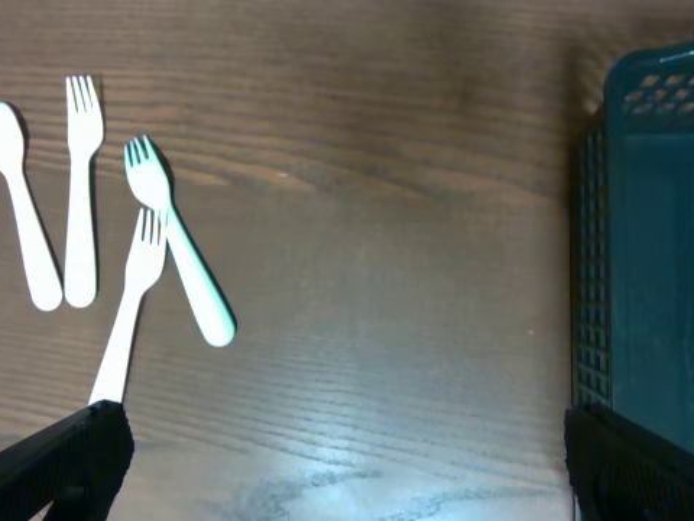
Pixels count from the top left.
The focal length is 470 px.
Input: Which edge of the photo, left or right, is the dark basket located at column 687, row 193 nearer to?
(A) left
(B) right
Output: B
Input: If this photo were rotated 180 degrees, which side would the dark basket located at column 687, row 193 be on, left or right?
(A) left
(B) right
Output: A
